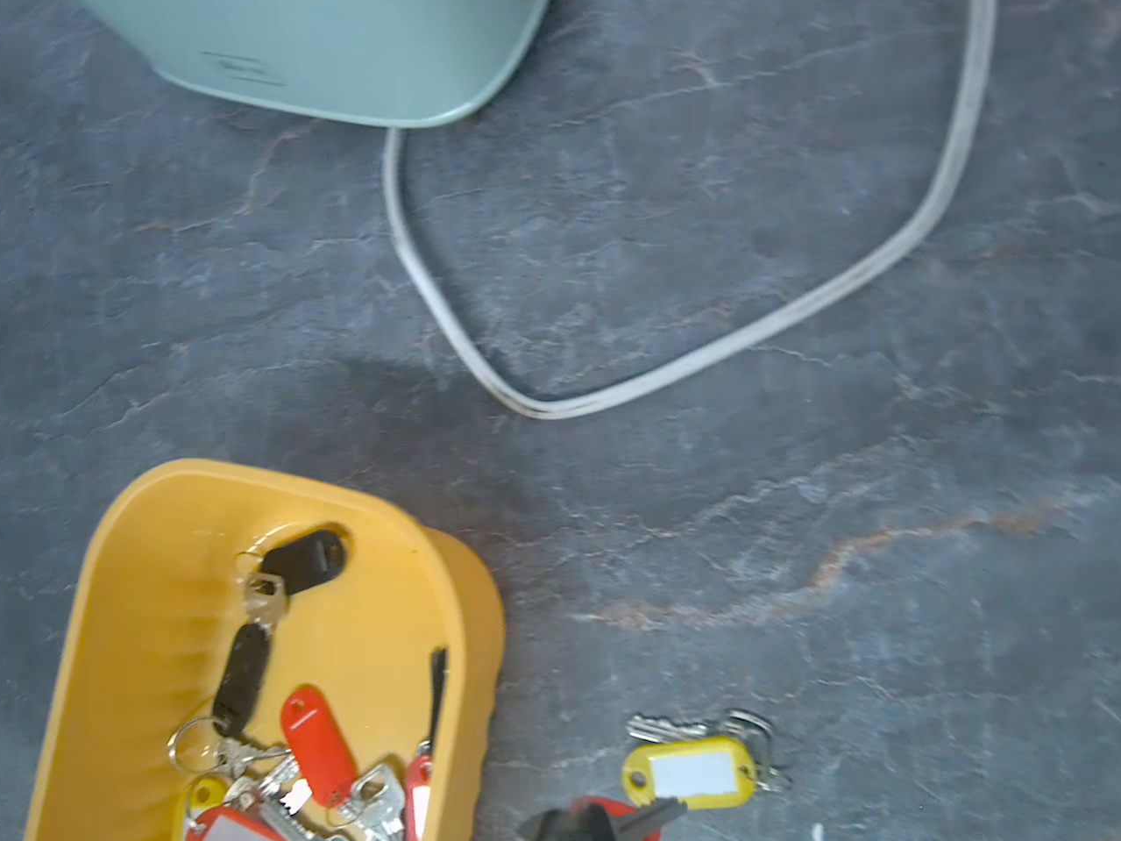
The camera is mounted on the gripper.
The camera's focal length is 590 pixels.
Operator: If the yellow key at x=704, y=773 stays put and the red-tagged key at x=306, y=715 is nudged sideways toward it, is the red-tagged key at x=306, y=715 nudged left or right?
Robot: Right
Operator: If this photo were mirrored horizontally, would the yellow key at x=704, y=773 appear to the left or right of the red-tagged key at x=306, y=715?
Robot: Left
